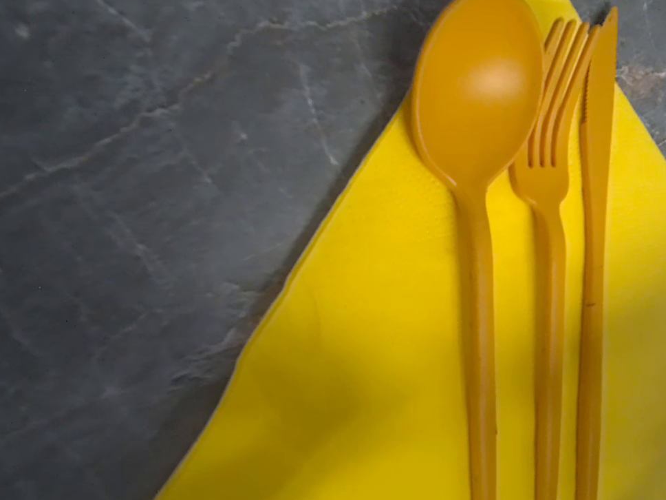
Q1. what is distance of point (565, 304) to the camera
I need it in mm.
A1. around 145mm

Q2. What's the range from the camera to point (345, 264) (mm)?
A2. around 120mm

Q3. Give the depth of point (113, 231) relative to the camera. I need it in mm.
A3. around 106mm

